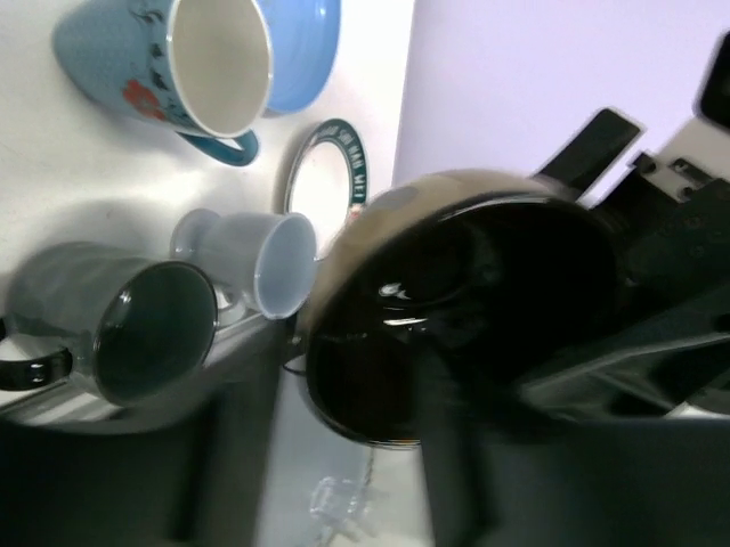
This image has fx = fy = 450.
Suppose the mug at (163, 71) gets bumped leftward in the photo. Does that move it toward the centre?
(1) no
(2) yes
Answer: 1
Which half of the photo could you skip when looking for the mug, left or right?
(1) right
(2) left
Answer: 1
